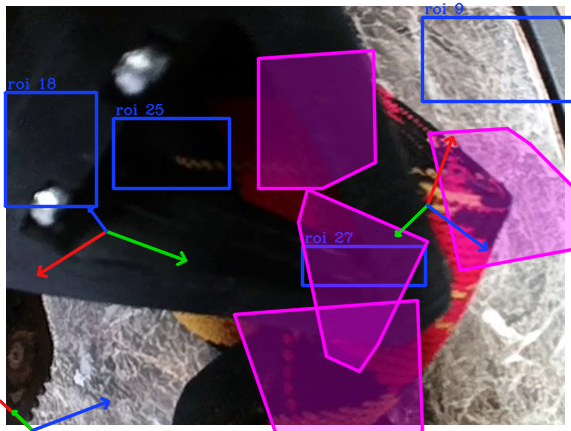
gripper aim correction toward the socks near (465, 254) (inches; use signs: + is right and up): +1.1, +1.8
